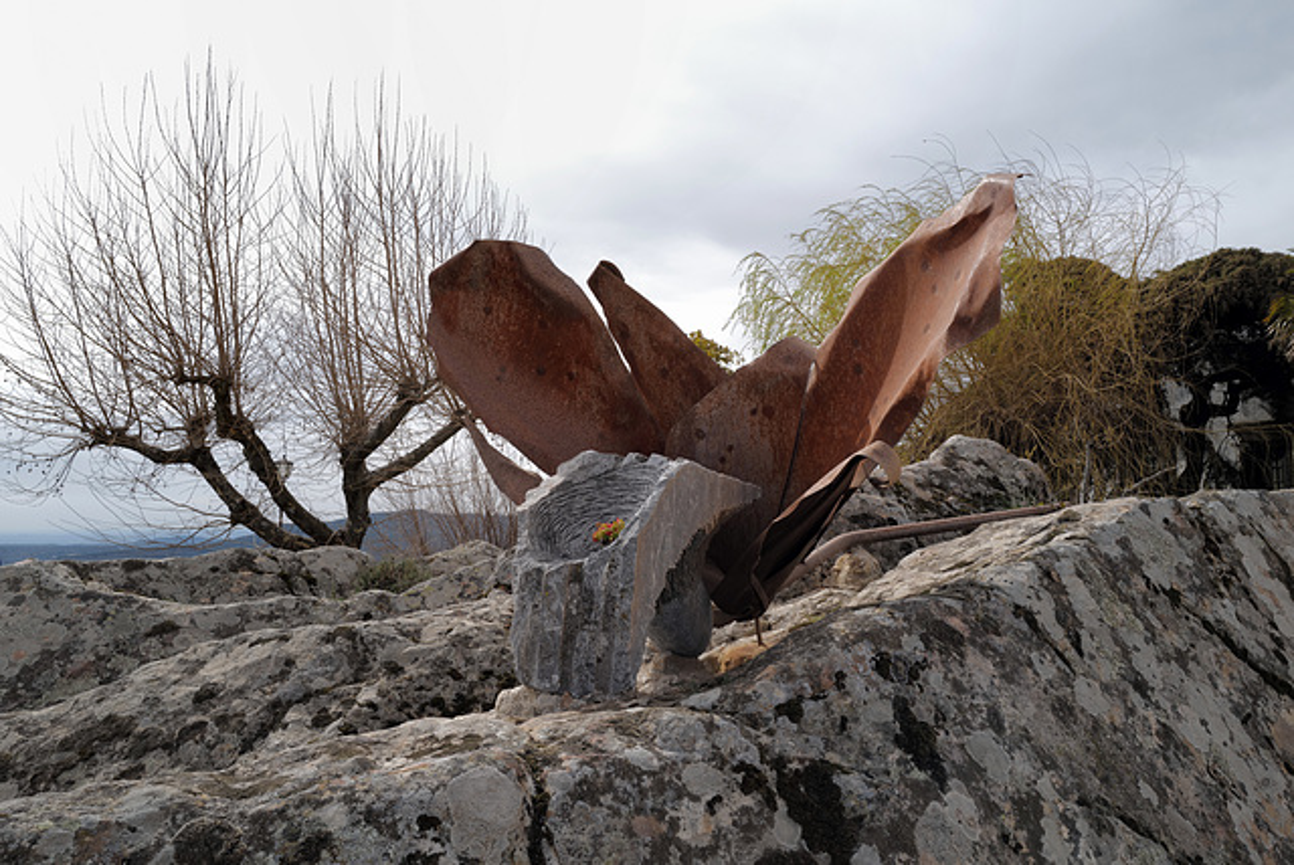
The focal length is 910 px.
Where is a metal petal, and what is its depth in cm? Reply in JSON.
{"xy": [534, 356], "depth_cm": 351.0}
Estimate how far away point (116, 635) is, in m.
4.506
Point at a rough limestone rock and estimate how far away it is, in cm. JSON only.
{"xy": [617, 574], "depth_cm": 239.2}
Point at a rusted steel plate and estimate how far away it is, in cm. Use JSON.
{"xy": [904, 332], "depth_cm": 305.2}
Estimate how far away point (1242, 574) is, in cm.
322.4
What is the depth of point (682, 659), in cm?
309.5
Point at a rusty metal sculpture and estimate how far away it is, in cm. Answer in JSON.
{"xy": [704, 405], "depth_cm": 331.6}
